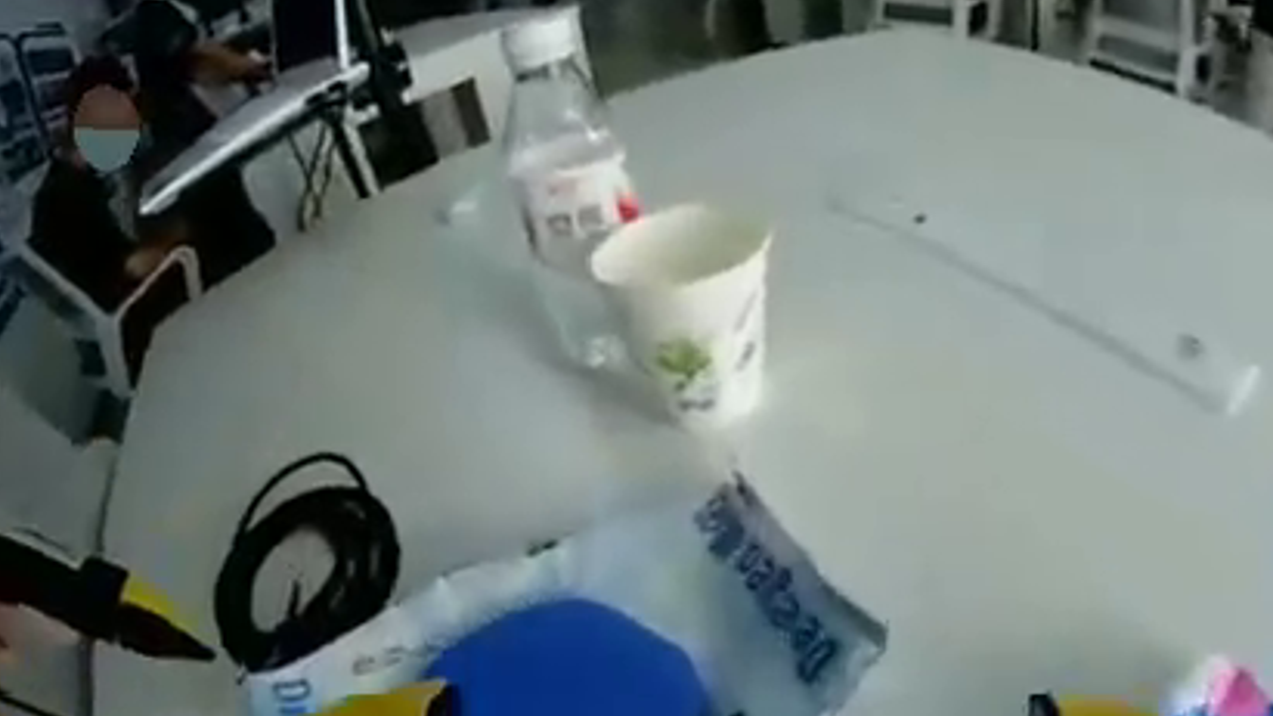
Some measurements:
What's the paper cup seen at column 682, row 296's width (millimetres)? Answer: Approx. 60 mm.
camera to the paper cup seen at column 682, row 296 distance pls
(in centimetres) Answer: Approx. 24.1 cm.
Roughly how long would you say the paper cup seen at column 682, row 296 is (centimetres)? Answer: Approx. 9.2 cm.
